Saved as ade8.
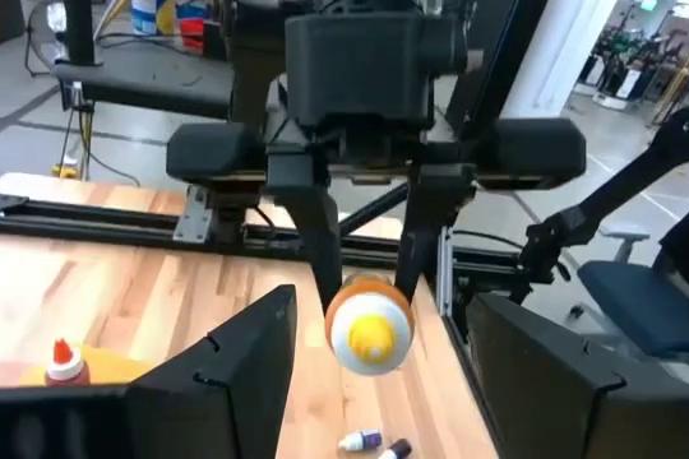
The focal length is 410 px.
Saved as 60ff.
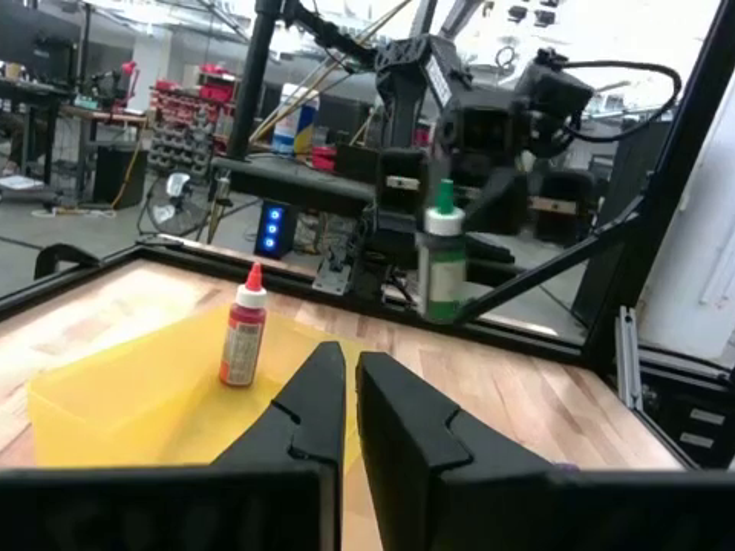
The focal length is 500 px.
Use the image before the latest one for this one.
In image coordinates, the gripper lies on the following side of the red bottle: right.
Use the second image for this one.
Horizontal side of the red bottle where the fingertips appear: right
